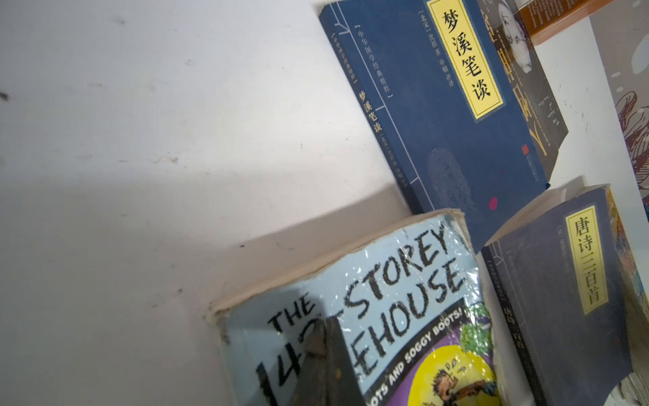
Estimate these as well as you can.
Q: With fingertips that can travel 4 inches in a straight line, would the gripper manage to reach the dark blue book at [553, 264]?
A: no
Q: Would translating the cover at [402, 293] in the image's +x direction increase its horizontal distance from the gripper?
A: yes
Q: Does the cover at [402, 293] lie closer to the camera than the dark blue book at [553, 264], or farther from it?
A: closer
